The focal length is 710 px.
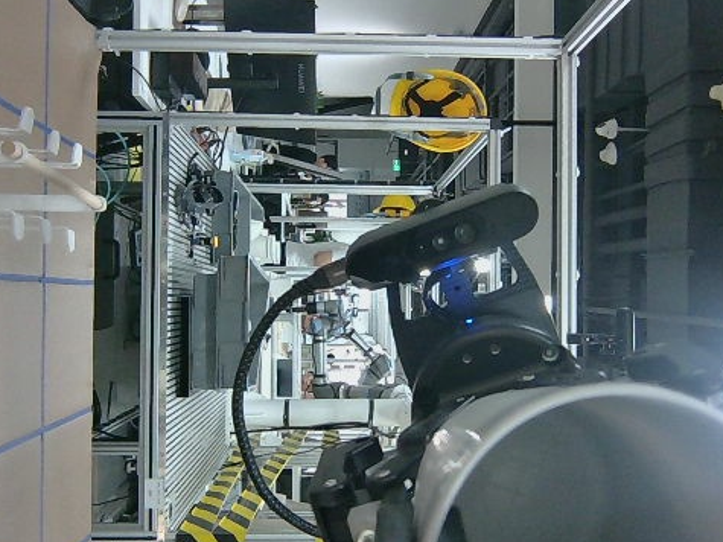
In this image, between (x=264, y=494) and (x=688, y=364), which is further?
(x=264, y=494)

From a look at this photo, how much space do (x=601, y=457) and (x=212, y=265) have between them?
85.48 inches

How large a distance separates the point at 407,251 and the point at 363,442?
8.2 cm

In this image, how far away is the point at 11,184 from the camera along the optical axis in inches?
39.00

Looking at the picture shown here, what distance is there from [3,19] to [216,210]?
4.542 ft

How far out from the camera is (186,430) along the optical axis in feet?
6.974

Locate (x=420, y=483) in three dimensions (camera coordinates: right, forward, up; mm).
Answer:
(14, 171, -52)

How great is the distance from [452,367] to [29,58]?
3.306ft

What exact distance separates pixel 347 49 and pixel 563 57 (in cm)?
41.0

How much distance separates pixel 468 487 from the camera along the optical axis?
8.45 inches

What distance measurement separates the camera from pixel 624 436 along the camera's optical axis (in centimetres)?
18.7

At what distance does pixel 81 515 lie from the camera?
126.3 centimetres

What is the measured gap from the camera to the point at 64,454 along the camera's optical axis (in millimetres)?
1183

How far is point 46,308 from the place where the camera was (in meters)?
1.116

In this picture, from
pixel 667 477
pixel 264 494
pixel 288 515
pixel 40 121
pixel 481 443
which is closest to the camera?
pixel 481 443

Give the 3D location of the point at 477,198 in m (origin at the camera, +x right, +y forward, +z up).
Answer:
(0.048, 0.297, 0.030)

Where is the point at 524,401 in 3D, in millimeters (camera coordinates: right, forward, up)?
(38, 164, -30)

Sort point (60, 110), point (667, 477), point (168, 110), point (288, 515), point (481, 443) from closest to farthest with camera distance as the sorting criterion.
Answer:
point (481, 443)
point (667, 477)
point (288, 515)
point (60, 110)
point (168, 110)

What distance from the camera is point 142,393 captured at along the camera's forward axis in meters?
1.872

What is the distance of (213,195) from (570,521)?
2110 mm

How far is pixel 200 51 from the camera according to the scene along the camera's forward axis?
134.8 cm

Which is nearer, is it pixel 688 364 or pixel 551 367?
pixel 688 364

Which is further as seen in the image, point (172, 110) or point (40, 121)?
point (172, 110)
